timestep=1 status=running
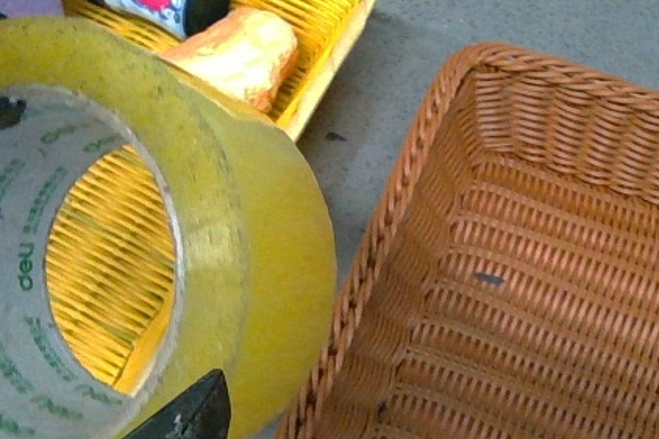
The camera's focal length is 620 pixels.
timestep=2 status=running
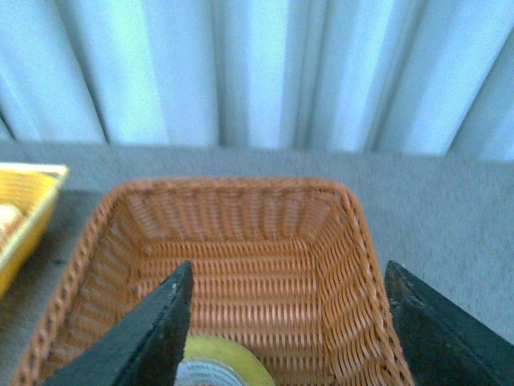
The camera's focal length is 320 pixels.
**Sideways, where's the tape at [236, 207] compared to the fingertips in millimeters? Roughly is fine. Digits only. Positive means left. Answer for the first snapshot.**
44

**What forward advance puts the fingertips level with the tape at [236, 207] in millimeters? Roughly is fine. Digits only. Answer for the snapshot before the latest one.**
33

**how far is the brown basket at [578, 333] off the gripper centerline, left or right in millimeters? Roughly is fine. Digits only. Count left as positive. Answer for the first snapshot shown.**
-76

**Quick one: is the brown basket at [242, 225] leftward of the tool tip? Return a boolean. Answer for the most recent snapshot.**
true

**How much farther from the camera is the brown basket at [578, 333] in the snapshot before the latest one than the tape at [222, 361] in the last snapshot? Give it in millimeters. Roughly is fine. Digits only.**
138

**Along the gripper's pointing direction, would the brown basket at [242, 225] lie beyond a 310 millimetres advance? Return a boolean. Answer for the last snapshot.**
false

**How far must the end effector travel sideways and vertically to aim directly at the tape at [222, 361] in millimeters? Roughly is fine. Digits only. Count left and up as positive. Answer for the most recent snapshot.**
(30, -121)

